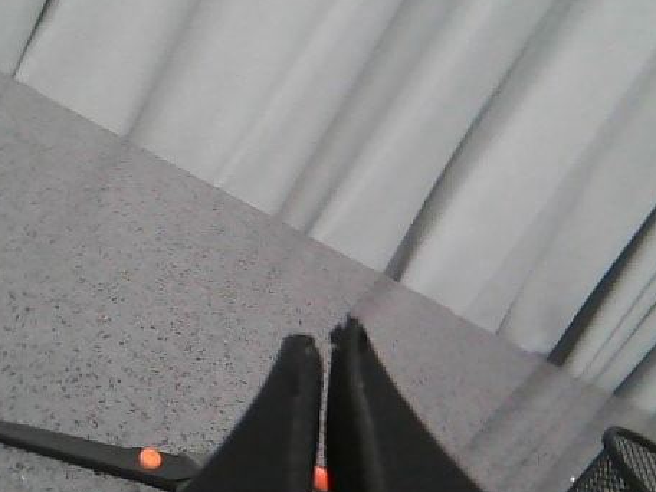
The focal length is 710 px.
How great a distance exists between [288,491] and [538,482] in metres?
0.52

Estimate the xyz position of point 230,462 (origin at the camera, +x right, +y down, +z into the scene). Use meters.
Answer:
(-0.010, 0.023, 0.078)

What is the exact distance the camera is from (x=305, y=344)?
108 mm

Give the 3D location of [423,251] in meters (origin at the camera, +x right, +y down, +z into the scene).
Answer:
(0.101, 0.005, 0.752)

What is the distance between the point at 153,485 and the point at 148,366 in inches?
3.07

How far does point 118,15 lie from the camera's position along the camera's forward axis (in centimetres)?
58.4

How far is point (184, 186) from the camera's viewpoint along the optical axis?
62.1 cm

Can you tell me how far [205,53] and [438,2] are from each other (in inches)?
8.72

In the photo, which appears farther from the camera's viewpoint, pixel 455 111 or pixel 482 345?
pixel 482 345

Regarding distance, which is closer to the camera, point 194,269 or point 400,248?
point 194,269

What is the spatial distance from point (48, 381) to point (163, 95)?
37.8cm

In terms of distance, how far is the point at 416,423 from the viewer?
8.8cm

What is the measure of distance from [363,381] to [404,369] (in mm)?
487

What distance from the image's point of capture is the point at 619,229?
796 millimetres

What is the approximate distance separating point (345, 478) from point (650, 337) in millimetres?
839

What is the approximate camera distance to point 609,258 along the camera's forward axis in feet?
2.66

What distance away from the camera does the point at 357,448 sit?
0.276ft

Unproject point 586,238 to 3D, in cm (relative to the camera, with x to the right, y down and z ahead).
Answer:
(28.9, -0.9, 80.0)

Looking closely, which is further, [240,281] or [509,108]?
[509,108]

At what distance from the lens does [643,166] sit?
76.5 cm

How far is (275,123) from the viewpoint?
64.2 centimetres

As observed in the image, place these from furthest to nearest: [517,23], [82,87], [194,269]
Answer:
[517,23]
[82,87]
[194,269]

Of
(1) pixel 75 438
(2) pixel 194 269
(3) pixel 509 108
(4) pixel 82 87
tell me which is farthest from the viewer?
(3) pixel 509 108
